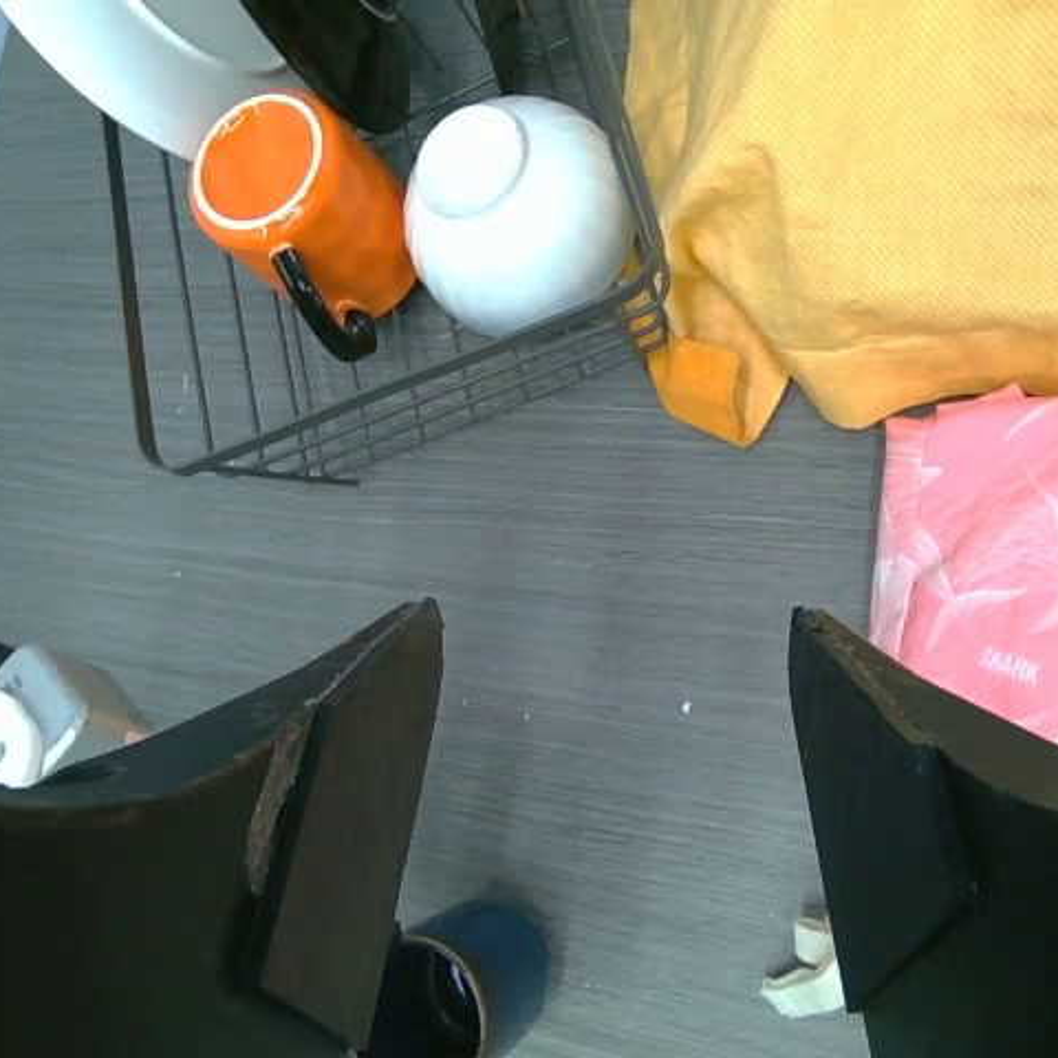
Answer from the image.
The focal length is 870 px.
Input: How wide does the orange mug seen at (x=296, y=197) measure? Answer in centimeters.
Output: approx. 8.0 centimeters
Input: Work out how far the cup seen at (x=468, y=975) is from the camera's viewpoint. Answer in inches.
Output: approx. 13.0 inches
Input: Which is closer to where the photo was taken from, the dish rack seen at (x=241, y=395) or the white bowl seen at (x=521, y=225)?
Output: the white bowl
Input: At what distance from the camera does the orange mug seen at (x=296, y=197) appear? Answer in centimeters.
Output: approx. 38.4 centimeters
